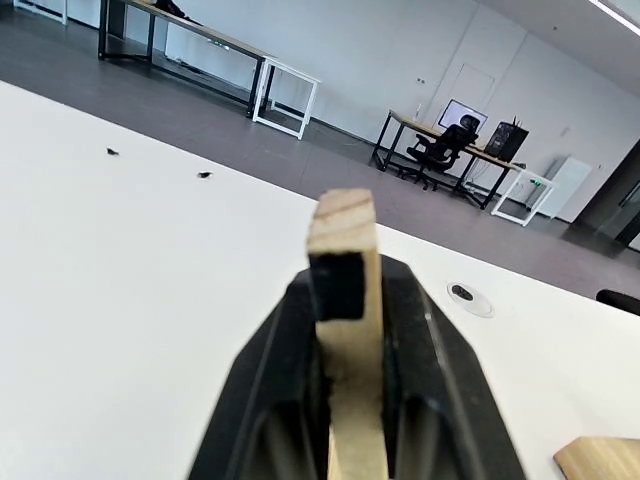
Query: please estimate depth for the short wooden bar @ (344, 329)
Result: 2 in
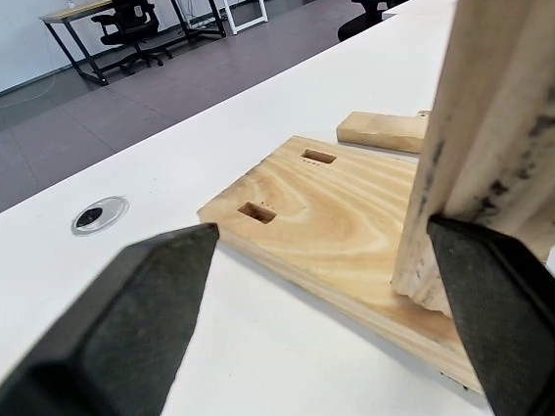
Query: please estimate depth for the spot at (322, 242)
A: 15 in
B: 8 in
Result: B
